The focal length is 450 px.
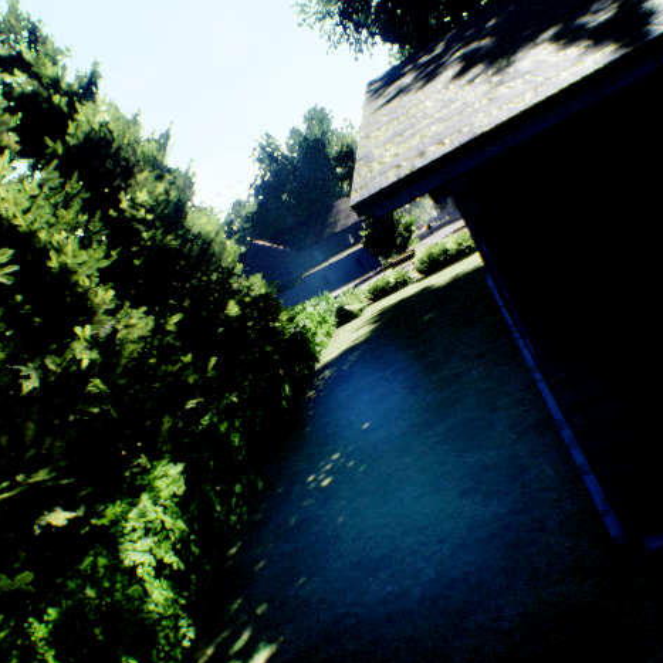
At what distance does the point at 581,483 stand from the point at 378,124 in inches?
170

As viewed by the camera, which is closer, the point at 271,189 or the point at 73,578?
the point at 73,578

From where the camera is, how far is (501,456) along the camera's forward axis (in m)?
6.18

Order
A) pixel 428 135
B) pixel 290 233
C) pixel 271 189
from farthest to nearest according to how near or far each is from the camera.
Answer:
pixel 271 189
pixel 290 233
pixel 428 135

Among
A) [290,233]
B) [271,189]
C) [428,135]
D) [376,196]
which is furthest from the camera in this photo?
[271,189]

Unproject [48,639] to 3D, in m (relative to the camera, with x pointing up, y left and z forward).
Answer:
(-2.74, 2.51, 4.11)

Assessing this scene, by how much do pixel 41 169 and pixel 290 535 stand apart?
1197 cm

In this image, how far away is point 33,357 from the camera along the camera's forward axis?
28.7 feet

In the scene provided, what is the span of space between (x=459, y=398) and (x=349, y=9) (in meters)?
20.7

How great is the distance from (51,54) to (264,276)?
53131 millimetres

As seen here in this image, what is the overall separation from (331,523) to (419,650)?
111 inches

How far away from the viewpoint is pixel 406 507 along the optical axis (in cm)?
616

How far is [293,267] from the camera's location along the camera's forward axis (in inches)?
2592

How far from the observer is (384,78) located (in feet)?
23.6

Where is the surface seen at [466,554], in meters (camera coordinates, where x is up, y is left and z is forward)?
(-2.37, -1.44, 4.83)

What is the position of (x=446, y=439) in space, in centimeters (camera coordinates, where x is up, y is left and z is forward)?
(-176, -189, 740)

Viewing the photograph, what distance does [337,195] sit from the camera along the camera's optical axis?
254 ft

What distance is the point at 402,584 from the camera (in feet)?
16.0

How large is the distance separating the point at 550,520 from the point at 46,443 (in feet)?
20.3

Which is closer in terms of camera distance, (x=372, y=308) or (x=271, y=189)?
(x=372, y=308)

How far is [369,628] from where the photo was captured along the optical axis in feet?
14.9

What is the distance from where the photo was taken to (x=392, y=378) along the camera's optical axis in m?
11.9

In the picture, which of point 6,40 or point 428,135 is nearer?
point 428,135
